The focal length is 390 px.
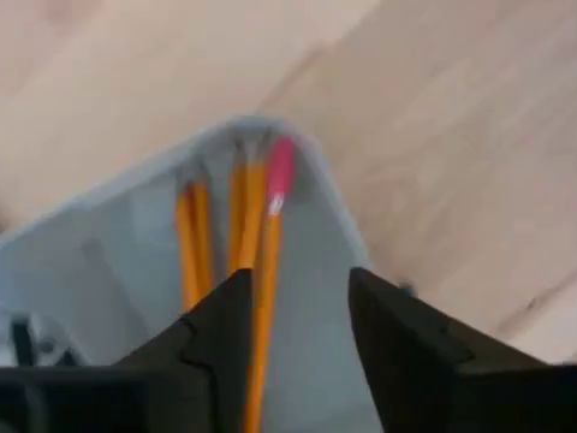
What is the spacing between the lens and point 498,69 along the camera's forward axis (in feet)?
0.678

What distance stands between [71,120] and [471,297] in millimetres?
244

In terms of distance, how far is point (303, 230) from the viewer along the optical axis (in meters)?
0.217

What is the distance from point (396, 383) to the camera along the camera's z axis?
78 mm

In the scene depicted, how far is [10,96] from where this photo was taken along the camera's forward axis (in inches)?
7.49

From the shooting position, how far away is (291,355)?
233 mm

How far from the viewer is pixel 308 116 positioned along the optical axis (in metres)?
0.204

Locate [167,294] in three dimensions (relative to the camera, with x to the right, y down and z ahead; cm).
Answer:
(-6.4, 4.1, 20.0)

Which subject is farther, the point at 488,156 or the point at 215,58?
the point at 488,156

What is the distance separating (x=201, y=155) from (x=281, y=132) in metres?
0.046

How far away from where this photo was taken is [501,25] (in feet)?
0.664

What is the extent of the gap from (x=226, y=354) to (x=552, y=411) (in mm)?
46

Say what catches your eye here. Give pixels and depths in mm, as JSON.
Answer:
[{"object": "bin", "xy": [96, 260], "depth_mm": 200}]

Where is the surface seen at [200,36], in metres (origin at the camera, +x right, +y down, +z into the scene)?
(-0.044, -0.090, 0.192)

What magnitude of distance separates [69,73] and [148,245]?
96 millimetres

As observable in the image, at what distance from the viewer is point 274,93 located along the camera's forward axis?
0.658 ft

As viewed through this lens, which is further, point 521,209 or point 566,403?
point 521,209

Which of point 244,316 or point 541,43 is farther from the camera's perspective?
point 541,43
